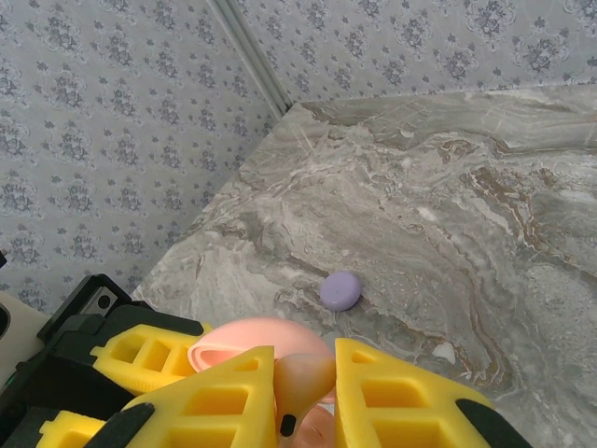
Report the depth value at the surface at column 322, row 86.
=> ~78.8 centimetres.
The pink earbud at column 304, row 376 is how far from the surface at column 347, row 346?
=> ~1.3 centimetres.
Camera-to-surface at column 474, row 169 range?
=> ~47.1 centimetres.
